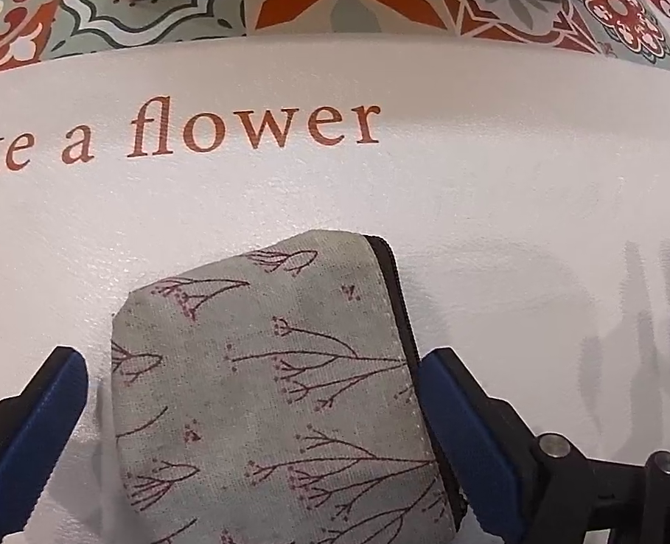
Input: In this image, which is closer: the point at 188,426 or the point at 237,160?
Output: The point at 188,426, it seems.
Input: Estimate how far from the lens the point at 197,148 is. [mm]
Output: Depth: 145 mm.
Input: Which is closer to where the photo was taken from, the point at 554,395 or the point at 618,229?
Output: The point at 554,395 is closer.
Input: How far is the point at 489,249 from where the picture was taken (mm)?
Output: Roughly 147 mm.
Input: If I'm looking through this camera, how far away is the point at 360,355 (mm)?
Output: It's about 122 mm away.
